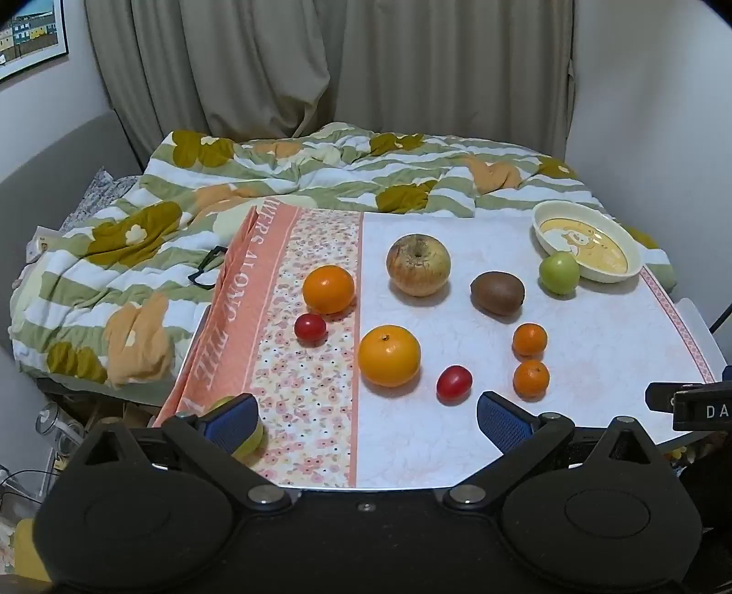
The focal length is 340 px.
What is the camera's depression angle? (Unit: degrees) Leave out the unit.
44
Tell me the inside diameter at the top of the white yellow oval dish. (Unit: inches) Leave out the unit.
7.5
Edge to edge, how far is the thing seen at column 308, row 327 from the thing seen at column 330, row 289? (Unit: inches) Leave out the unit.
0.6
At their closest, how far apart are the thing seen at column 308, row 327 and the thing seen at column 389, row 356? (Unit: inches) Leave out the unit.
2.3
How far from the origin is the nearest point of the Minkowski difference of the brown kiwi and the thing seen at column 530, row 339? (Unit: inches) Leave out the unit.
1.2
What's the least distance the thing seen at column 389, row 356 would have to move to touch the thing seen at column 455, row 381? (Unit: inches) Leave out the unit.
0.8
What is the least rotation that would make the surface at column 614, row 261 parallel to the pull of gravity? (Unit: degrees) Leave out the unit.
87
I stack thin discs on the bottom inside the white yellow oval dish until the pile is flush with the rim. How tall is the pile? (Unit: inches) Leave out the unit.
1.1
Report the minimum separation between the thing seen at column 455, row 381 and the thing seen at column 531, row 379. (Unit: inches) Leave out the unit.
1.7
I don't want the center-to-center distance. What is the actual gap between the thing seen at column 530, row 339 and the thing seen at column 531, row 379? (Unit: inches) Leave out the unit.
0.8
